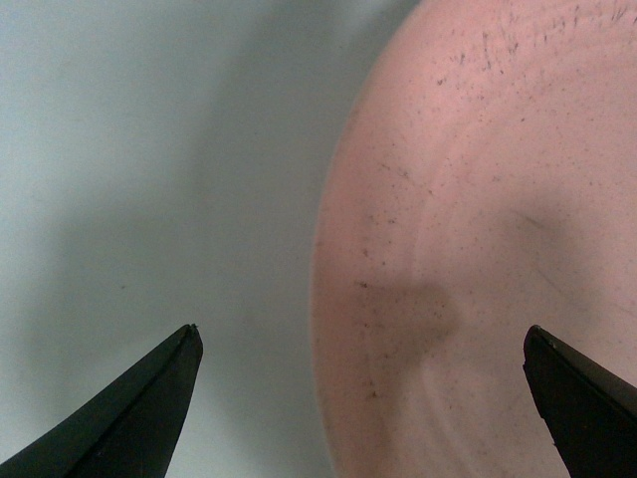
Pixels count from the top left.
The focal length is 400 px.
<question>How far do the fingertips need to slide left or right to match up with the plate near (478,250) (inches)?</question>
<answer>1.6 in right</answer>
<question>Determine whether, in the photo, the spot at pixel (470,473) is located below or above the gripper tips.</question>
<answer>below</answer>
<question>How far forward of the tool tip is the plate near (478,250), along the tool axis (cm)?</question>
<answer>2.9 cm</answer>
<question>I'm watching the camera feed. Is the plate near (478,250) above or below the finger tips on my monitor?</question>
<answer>above</answer>
